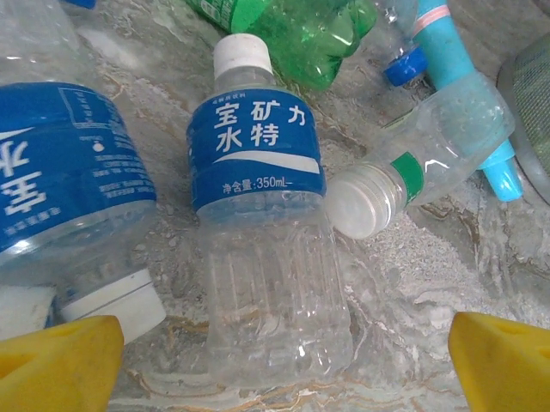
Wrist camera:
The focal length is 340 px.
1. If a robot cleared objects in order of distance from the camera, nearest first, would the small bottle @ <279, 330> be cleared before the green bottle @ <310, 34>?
yes
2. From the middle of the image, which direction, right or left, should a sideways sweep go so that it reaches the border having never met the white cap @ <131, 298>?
right
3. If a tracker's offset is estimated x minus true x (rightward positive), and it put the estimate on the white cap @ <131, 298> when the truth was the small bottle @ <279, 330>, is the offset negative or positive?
negative
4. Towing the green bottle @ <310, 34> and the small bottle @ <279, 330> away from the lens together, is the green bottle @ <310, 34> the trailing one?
no
